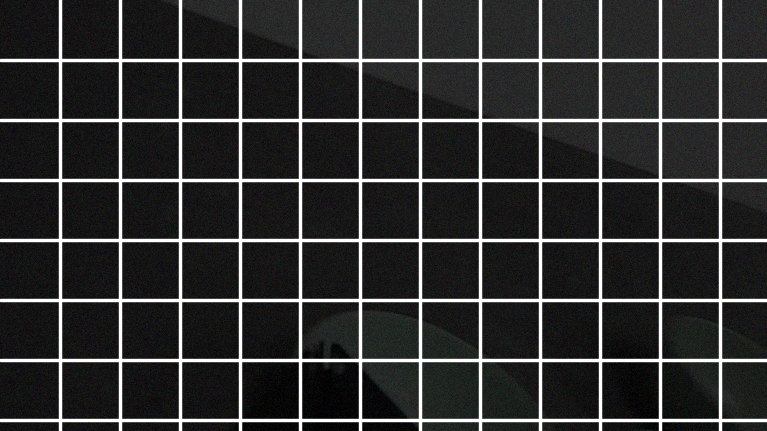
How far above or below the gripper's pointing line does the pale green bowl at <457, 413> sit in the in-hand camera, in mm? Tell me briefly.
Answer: 153 mm down.
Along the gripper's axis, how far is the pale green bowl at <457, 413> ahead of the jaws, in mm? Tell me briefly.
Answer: Approx. 202 mm.
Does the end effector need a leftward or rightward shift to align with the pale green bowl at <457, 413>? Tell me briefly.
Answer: Should be right.
